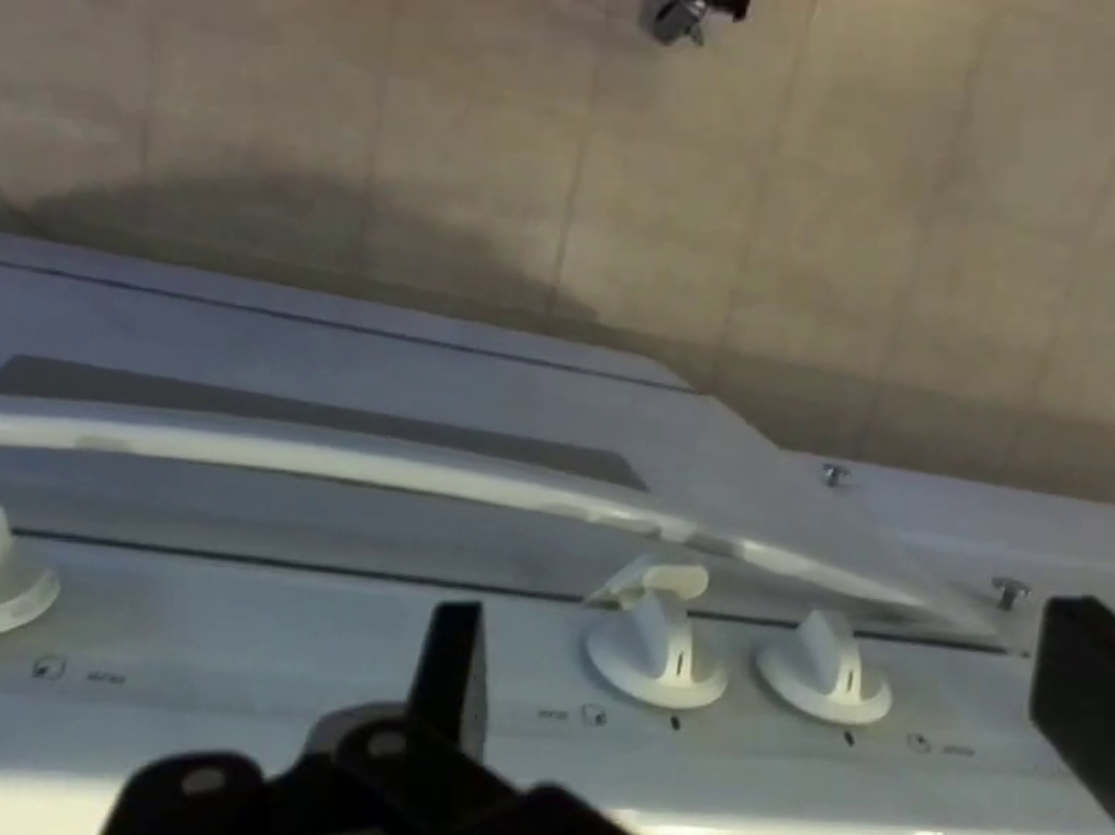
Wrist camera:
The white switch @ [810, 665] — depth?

0.430 meters

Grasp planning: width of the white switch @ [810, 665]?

0.035 meters

